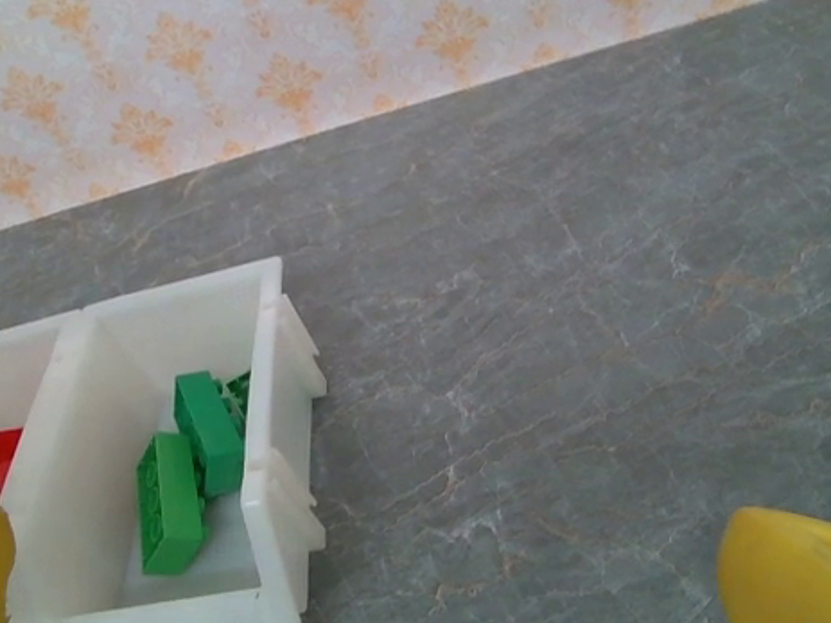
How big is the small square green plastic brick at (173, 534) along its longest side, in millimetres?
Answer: Roughly 69 mm at its longest.
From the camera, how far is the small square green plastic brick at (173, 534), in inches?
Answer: The camera is 12.8 in from the small square green plastic brick at (173, 534).
